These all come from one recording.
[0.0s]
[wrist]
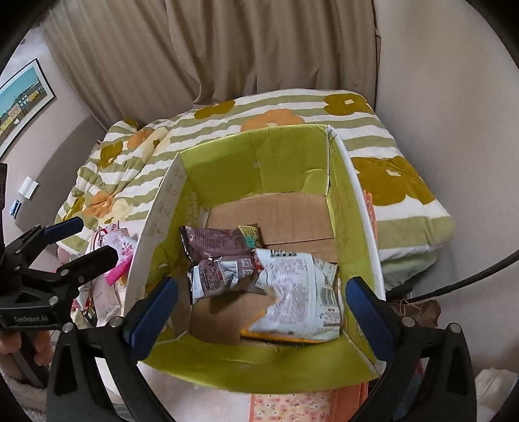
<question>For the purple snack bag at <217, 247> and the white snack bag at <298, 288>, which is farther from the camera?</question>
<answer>The purple snack bag</answer>
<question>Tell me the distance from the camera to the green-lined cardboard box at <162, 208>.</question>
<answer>About 10.2 inches</answer>
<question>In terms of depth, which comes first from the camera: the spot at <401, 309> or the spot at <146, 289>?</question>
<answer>The spot at <146, 289></answer>
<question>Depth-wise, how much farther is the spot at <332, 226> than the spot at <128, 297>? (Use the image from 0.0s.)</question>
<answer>About 5.1 inches</answer>
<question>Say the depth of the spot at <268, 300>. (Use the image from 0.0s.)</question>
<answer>About 10.5 inches</answer>
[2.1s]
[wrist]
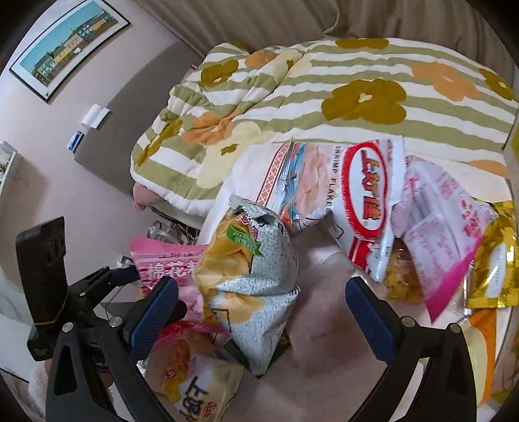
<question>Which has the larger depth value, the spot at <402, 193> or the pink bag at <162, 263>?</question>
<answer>The pink bag at <162, 263></answer>
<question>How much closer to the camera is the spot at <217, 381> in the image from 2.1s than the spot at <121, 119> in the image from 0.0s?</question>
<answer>42.8 inches</answer>
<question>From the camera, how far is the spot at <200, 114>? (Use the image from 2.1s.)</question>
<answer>About 27.9 inches</answer>
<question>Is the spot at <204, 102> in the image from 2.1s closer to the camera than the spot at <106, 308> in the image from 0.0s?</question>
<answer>No</answer>
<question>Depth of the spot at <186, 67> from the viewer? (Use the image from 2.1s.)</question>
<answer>About 39.2 inches</answer>
